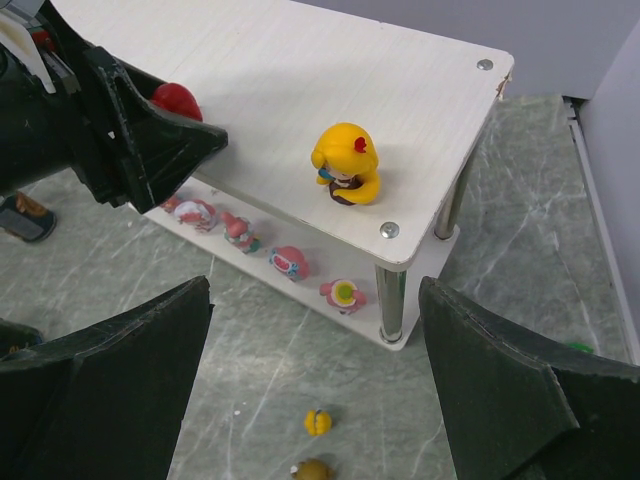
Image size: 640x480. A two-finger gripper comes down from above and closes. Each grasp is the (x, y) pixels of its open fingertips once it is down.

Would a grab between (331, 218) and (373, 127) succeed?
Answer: Yes

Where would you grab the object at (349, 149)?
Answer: [[299, 209], [394, 134]]

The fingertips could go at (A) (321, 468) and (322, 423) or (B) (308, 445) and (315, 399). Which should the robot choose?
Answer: B

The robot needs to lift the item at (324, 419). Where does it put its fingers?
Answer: [[318, 444], [324, 403]]

